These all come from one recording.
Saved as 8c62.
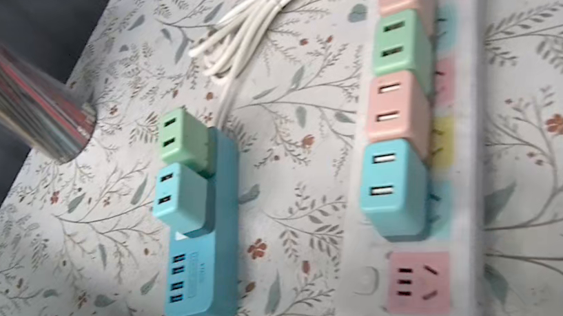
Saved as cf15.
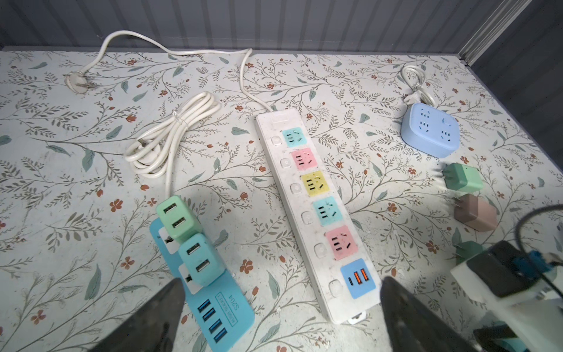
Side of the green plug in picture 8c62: left.
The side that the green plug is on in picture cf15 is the right.
